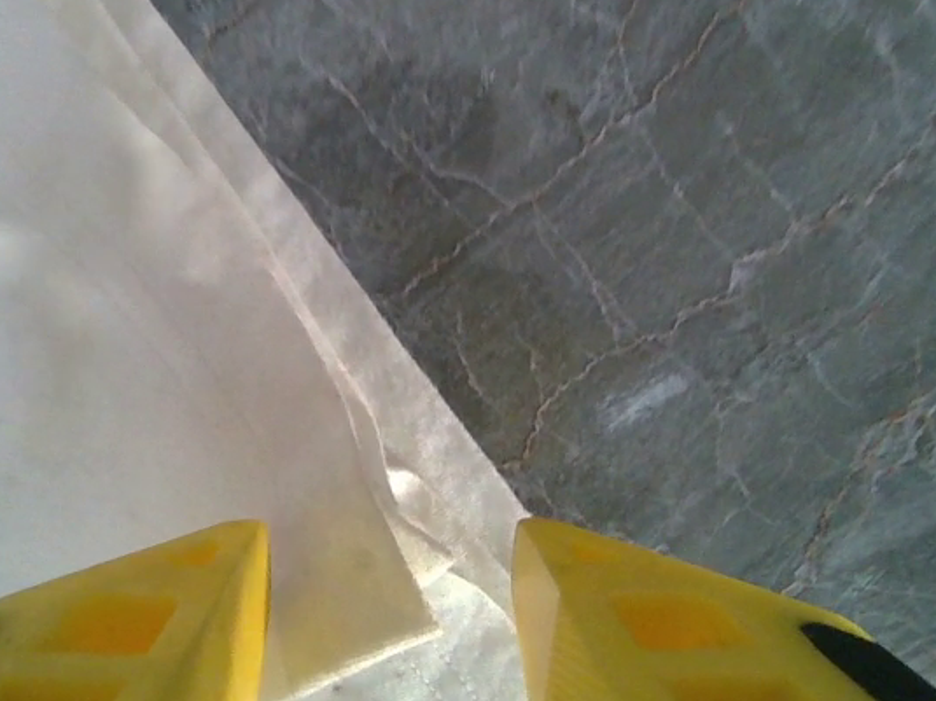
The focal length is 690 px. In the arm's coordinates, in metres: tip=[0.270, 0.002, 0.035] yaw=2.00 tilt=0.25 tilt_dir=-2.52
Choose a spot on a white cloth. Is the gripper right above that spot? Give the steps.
White cloth: pixel (100, 343)
Spot straight below the gripper: (398, 483)
Error right in the picture ≈ -0.049 m
Error up in the picture ≈ 0.022 m
Picture right, in the arm's axes = (cos(yaw), sin(yaw)) = (cos(2.00), sin(2.00)) = (-0.416, 0.909)
Picture up, in the arm's axes = (-sin(yaw), cos(yaw)) = (-0.909, -0.416)
Move = error right · picture right + error up · picture up = -0.049 · (-0.416, 0.909) + 0.022 · (-0.909, -0.416) = (0.000, -0.054) m
New position = tip + move = (0.270, 0.002) + (0.000, -0.054) = (0.270, -0.052) m
Length of the move = √(0.000² + (-0.054)²) = 0.054 m
Lined up (within 0.02 m)? 0.054 ≥ 0.02, so no
